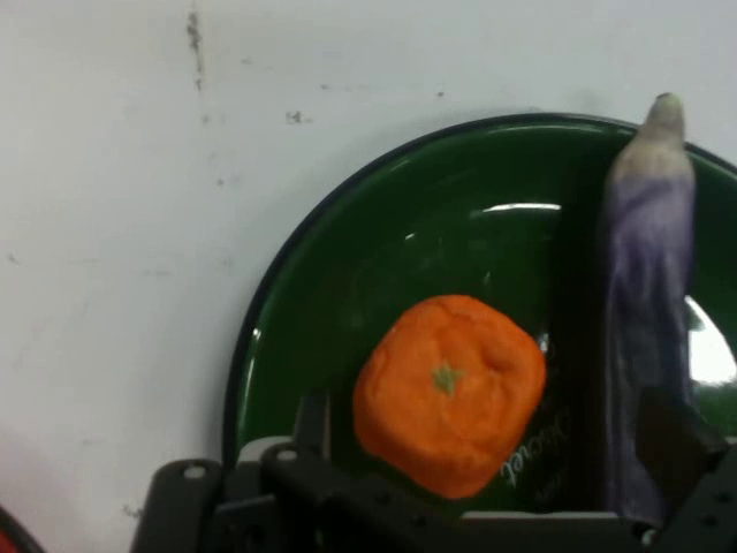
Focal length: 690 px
What's the straight distance from the eggplant @ <648, 335> over to the point at <638, 188>?
About 2.0 inches
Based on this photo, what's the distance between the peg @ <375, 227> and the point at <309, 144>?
No peg visible
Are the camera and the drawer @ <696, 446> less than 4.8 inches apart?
Not in the image
